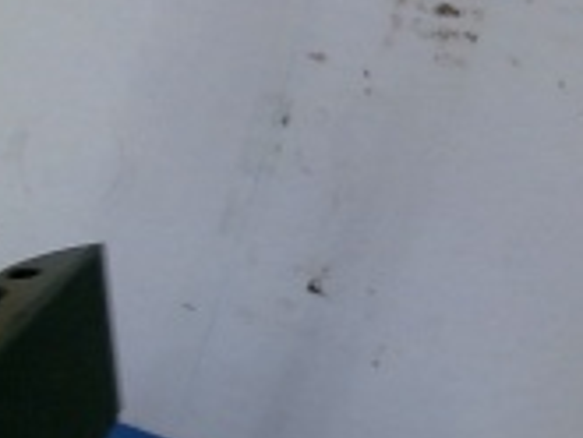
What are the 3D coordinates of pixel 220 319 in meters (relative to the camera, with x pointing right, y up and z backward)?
(-0.031, -0.045, -0.344)

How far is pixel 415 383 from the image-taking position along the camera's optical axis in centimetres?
32.7

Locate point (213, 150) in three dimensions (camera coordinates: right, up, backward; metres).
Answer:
(-0.034, 0.030, -0.351)

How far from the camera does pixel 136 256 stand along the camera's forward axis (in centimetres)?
35.3

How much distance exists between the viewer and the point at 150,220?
35.3 centimetres

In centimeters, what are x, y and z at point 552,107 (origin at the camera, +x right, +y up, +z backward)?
(11.4, 4.8, -32.7)

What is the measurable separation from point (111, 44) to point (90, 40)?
0.010 meters

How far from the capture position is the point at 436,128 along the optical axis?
335 millimetres

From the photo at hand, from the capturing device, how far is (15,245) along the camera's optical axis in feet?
1.192

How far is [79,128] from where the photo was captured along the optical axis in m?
0.363

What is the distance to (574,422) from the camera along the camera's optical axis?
0.315m

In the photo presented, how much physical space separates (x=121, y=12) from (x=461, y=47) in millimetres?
155

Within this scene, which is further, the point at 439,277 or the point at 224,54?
the point at 224,54

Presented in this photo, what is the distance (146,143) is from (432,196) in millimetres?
131

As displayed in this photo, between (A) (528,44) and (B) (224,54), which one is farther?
(B) (224,54)

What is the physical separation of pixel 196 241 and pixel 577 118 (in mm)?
176

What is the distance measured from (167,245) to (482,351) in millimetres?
148

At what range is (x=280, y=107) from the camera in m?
0.347

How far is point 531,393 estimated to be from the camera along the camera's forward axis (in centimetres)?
31.9

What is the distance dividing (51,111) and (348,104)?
5.41 inches
